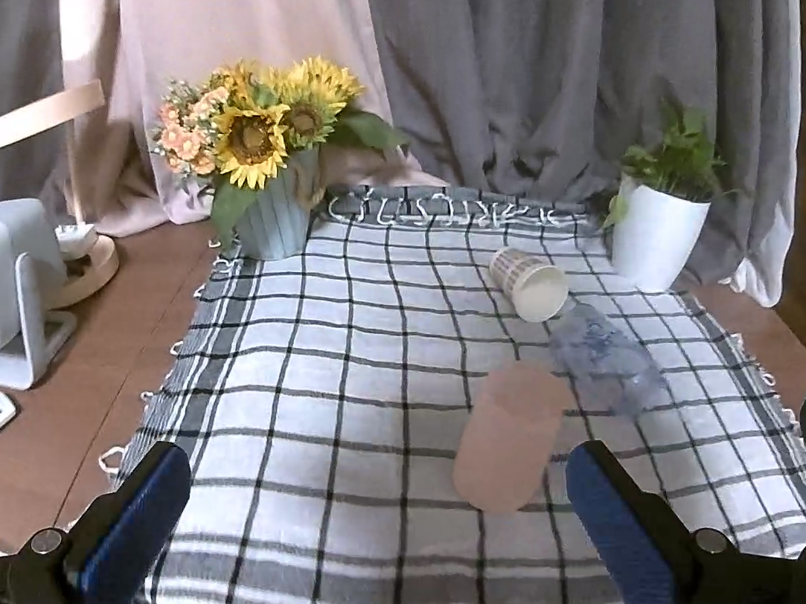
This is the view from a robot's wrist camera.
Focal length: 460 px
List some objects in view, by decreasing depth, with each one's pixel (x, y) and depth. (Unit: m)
grey ribbed vase: [275, 226], 0.590 m
potted green plant: [659, 210], 0.504 m
paper cup: [537, 289], 0.499 m
sunflower bouquet: [235, 132], 0.449 m
clear plastic bottle: [612, 367], 0.378 m
paper cup: [507, 444], 0.285 m

